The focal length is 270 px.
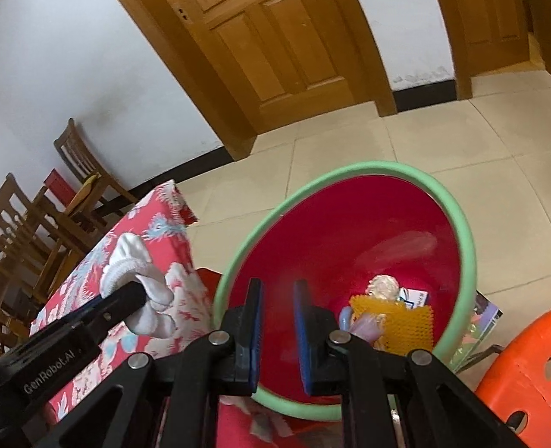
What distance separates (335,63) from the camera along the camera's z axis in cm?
120.7

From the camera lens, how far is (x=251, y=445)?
13.5 centimetres

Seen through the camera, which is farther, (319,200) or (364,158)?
(364,158)

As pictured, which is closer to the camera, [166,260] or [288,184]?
[166,260]

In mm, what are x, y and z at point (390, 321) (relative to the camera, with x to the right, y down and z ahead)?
(158, 136, 325)

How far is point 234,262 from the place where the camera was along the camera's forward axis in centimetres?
29.3

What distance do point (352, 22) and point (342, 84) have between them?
1.484ft

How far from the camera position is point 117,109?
1.37 metres

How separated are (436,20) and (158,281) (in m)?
1.34

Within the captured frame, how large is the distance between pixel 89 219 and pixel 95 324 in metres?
1.80

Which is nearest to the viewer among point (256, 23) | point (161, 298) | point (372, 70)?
point (161, 298)

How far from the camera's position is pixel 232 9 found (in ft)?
3.38

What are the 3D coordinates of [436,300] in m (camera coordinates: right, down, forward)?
(0.238, 0.114, 0.328)

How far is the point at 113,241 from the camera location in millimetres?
441

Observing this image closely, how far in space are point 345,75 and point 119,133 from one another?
1.49m

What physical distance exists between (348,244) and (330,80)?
126.6cm

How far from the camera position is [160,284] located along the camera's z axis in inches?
6.37

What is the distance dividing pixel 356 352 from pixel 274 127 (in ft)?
5.44

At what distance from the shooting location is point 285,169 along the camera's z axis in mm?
1293

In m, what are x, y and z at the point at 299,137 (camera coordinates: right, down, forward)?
(0.133, -0.481, 1.420)

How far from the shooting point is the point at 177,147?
159.1cm

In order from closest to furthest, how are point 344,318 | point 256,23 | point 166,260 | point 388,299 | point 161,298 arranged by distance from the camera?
1. point 161,298
2. point 166,260
3. point 388,299
4. point 344,318
5. point 256,23

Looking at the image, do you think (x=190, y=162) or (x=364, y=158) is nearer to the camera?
(x=364, y=158)
